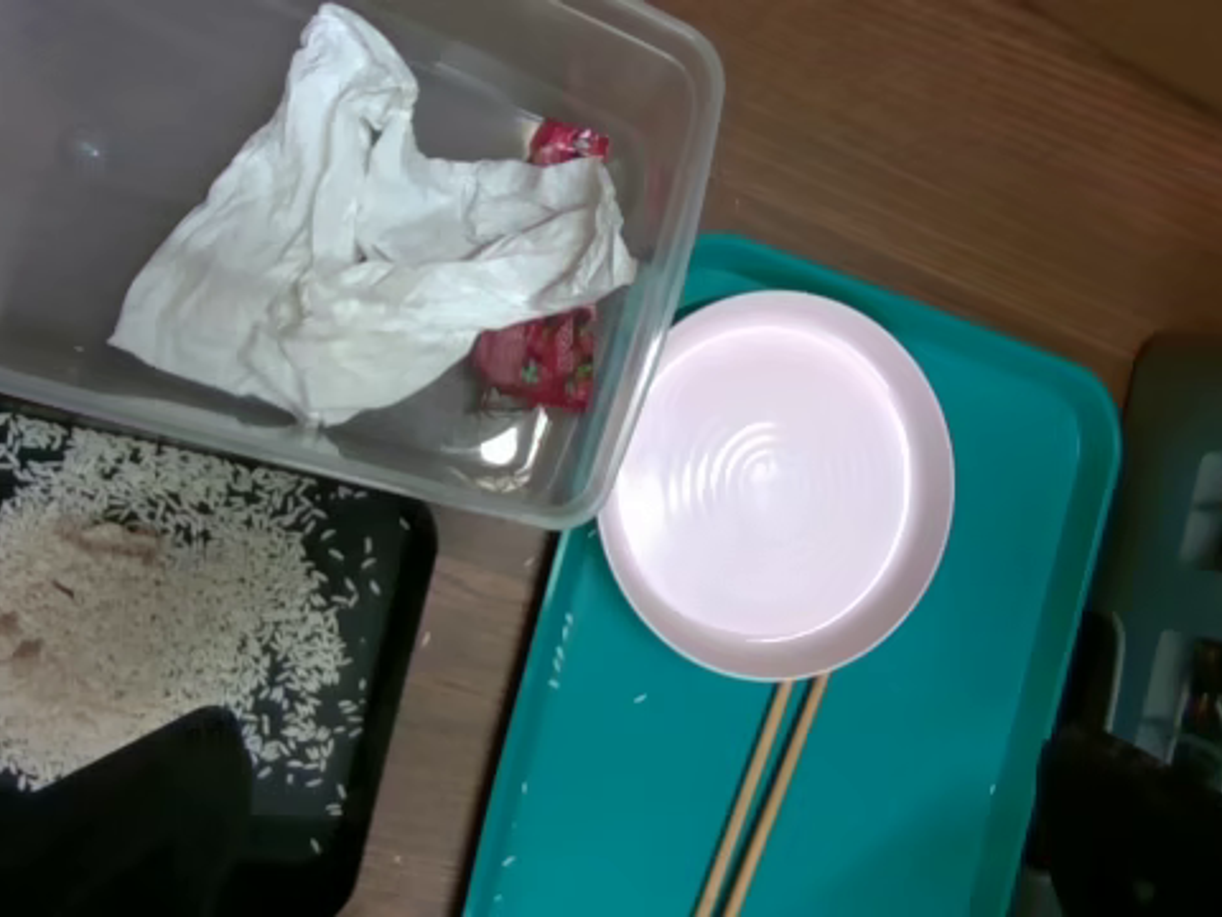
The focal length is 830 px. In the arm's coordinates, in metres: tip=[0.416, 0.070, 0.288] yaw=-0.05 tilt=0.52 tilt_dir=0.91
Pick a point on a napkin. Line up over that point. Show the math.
Napkin: at (380, 230)
Where the gripper would land: (442, 514)
Error right in the image ≈ -0.027 m
Error up in the image ≈ 0.118 m
Image right, in the arm's axes = (cos(yaw), sin(yaw)) = (cos(-0.05), sin(-0.05)) = (0.999, -0.050)
Image up, in the arm's axes = (-sin(yaw), cos(yaw)) = (0.050, 0.999)
Move = error right × image right + error up × image up = -0.027 × (0.999, -0.050) + 0.118 × (0.050, 0.999) = (-0.021, 0.119) m
Target = tip + move = (0.416, 0.070) + (-0.021, 0.119) = (0.395, 0.189) m
Length of the move = √((-0.021)² + 0.119²) = 0.121 m
Already lined up (within 0.02 m)? 0.121 ≥ 0.02, so no
